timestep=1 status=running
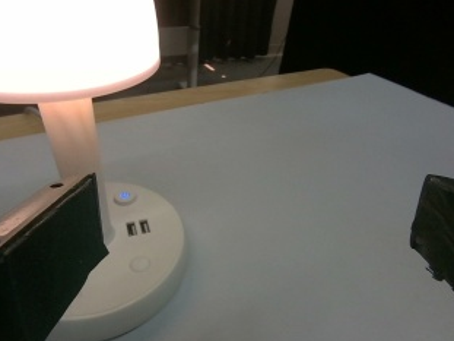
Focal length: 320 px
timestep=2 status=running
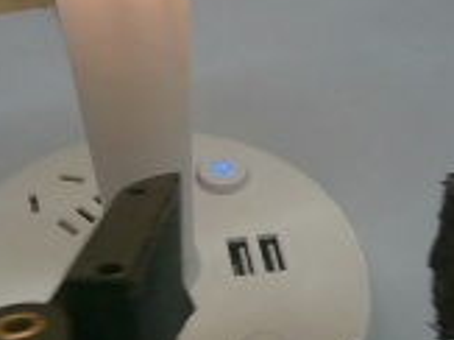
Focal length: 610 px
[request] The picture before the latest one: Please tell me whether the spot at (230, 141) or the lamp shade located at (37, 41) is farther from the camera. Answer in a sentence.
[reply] The farther one is the spot at (230, 141).
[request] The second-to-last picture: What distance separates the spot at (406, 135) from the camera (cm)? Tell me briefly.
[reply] Roughly 44 cm from the viewpoint.
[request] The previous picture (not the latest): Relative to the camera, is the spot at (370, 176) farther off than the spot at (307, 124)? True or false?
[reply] False.
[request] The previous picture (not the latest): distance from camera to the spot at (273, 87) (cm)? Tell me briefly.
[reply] About 57 cm.
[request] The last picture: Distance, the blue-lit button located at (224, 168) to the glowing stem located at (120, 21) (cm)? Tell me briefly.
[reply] roughly 9 cm
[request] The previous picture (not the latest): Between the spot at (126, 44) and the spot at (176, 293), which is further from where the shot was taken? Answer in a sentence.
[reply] That's the spot at (176, 293).
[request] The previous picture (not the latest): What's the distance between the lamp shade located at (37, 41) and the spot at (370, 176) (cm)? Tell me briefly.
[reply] Roughly 33 cm in a straight line.
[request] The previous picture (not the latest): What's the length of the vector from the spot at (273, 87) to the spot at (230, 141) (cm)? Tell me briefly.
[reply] Approximately 24 cm.
